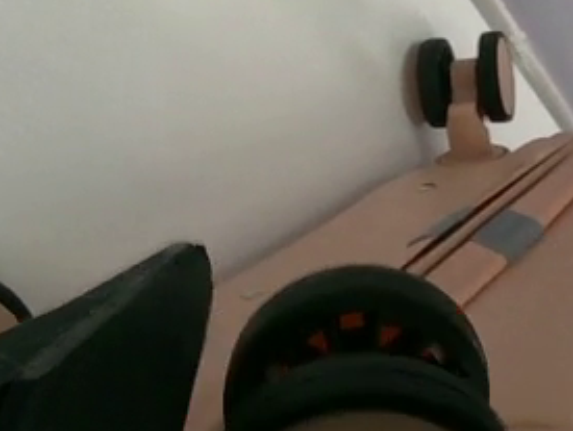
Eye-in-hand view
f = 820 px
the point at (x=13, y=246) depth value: 29.9 centimetres
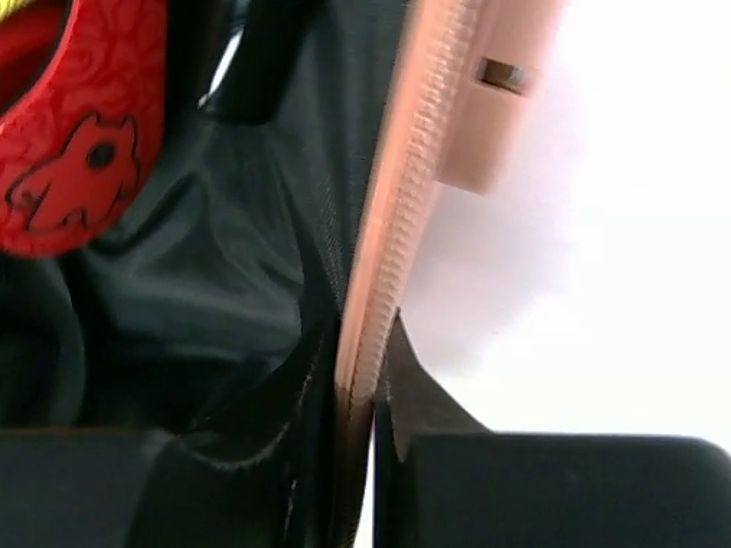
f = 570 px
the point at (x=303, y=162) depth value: 19.3 centimetres
